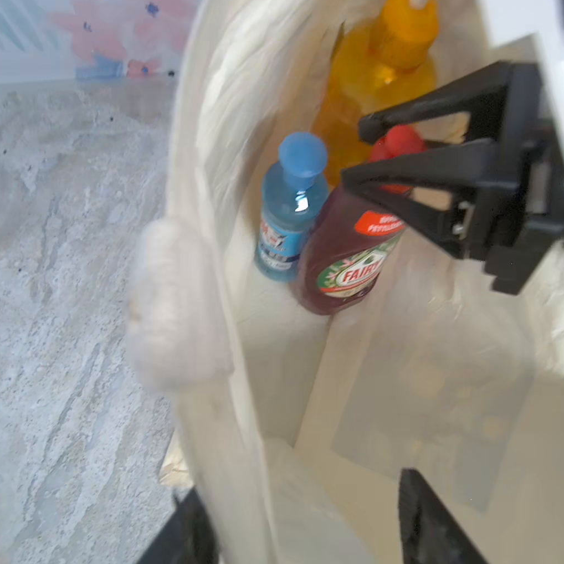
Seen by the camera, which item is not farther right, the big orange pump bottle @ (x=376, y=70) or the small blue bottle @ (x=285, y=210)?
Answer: The small blue bottle
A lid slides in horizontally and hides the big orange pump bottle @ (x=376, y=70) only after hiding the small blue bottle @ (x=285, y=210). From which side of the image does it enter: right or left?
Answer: Left
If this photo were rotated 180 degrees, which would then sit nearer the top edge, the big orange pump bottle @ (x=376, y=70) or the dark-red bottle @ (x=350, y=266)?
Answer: The dark-red bottle
